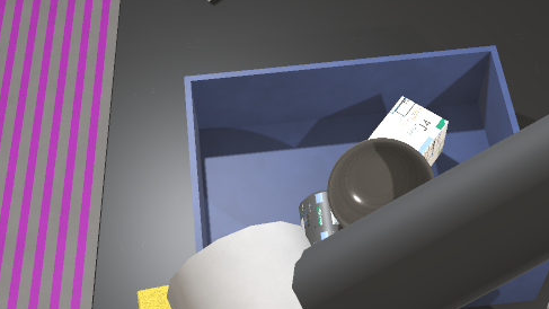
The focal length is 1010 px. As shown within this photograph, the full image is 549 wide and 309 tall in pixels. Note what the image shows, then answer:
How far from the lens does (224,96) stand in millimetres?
1310

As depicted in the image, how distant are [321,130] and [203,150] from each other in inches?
6.39

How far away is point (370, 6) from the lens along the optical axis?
1.485 m

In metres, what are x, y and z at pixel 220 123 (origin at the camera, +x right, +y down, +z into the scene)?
(-0.073, -0.042, 1.363)

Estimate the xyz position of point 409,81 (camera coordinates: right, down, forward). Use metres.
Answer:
(0.178, -0.096, 1.326)

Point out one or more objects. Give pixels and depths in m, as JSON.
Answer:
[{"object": "bowl", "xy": [373, 177], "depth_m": 1.226}]

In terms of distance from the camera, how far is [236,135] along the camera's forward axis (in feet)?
4.489

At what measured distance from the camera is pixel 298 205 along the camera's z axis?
130.9 centimetres

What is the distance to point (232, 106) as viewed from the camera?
1.332 m

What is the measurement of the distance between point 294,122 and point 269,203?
5.12 inches

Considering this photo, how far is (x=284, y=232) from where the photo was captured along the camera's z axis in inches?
25.18

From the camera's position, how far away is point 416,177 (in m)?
1.213

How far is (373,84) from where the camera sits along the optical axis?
132.2 centimetres
